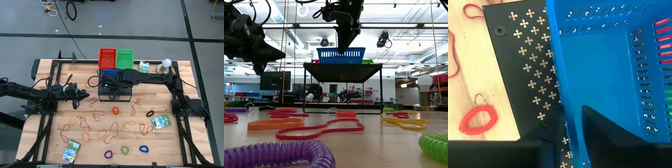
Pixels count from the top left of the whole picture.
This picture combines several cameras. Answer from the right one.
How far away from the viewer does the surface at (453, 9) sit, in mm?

Estimated at 240 millimeters.

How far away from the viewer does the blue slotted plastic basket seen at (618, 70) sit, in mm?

Estimated at 162 millimeters.

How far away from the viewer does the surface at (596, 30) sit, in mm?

Estimated at 149 millimeters.

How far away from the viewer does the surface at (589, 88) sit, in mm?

Estimated at 154 millimeters.

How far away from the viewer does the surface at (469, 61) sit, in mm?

Estimated at 248 millimeters.

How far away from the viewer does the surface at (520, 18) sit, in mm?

Estimated at 138 millimeters.

